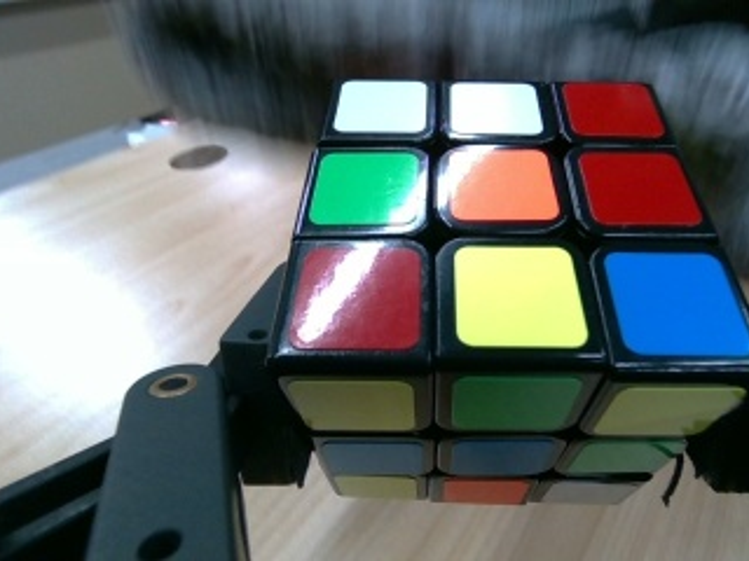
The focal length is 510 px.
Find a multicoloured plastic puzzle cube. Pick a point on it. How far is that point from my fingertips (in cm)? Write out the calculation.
Where the fingertips would meet: at (473, 314), depth ~ 11.4 cm
Multicoloured plastic puzzle cube: at (516, 344), depth ~ 6.3 cm
Forward = object depth - fingertip depth = 6.3 - 11.4 = -5.1 cm
Right of the fingertips ~ 0.1 cm
Down from the fingertips ~ 0.1 cm
Straight-line distance = sqrt(forward**2 + right**2 + down**2) = sqrt((-5.1)**2 + 0.1**2 + 0.1**2) = 5.1 cm
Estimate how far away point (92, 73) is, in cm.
137.3
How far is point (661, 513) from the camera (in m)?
0.173
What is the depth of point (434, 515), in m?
0.176
